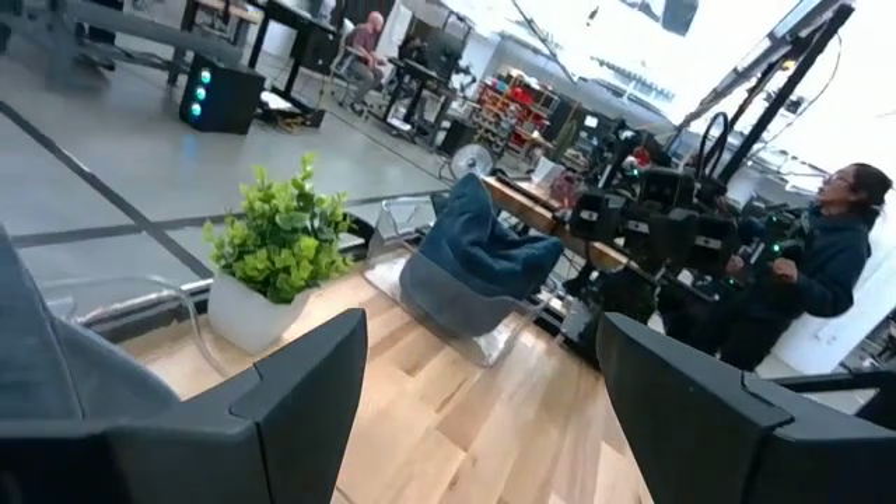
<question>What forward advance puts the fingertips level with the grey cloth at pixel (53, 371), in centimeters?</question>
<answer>7.2 centimeters</answer>
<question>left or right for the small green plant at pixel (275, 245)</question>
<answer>left</answer>
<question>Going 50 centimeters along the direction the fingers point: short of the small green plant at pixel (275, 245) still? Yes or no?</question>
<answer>no</answer>
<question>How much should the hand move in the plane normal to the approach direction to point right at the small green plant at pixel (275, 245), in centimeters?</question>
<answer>left by 15.6 centimeters, then down by 6.3 centimeters</answer>
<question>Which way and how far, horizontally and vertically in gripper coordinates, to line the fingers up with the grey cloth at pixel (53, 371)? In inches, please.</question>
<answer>left by 7.4 inches, then down by 2.4 inches</answer>
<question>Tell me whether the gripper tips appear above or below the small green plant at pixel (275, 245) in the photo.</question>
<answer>below</answer>
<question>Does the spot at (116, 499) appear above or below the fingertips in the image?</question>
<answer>below</answer>
